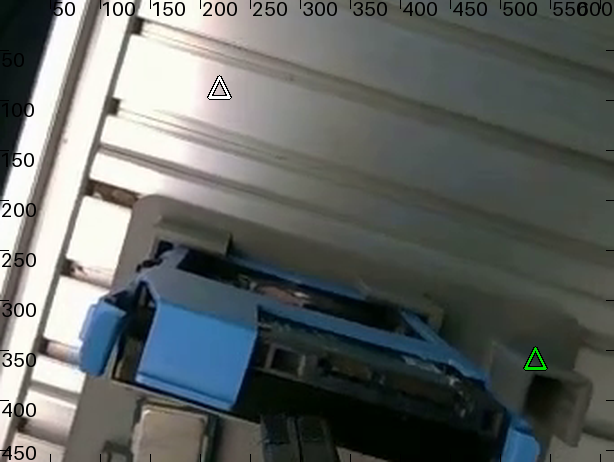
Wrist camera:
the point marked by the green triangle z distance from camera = 12.6in.
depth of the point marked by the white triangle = 13.0in.
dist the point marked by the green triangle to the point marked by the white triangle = 7.3in.
